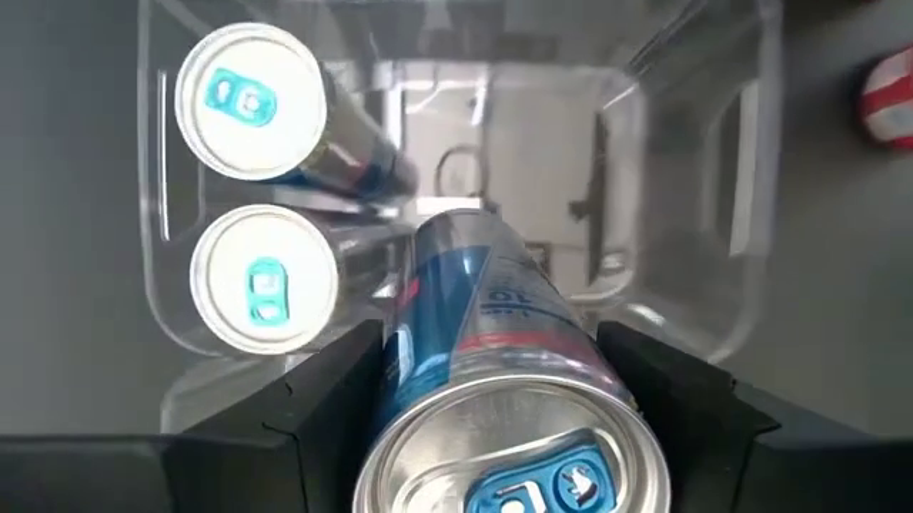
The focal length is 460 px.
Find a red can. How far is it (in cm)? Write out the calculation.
Pixel: (889, 84)
Endpoints: (887, 59), (887, 143)
Size in the image = 143 - 59 = 84 px
Physical size ≈ 4.8 cm
Depth = focal length · physical size / size in the image = 460 · 4.8 / 84 = 26.3 cm
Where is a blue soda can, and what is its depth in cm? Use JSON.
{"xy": [518, 435], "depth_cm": 7.5}
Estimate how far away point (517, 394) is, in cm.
7.4
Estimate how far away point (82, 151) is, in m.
0.296
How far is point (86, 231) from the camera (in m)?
0.298
